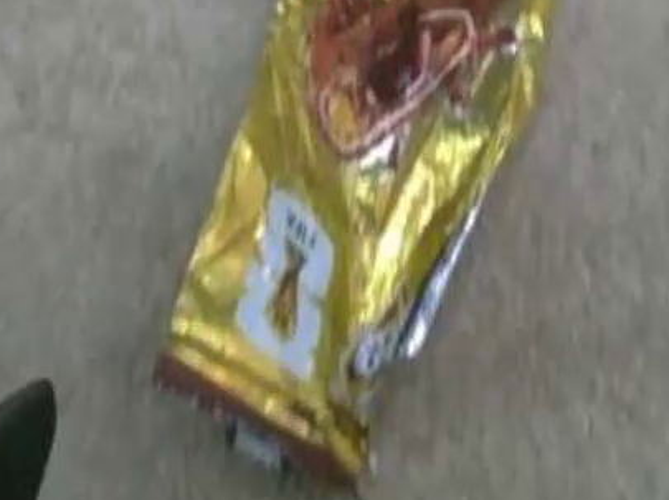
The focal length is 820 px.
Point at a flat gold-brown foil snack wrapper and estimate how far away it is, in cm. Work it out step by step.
Pixel: (382, 99)
Edge pixels: (266, 36), (528, 121)
Span in the image = √((528 - 266)² + (121 - 36)²) = 275 px
Physical span ≈ 6.6 cm
Distance from the camera = focal length · physical span / span in the image = 820 · 6.6 / 275 = 19.7 cm
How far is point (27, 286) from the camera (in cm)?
19.1
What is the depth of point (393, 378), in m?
0.19
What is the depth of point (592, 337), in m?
0.20
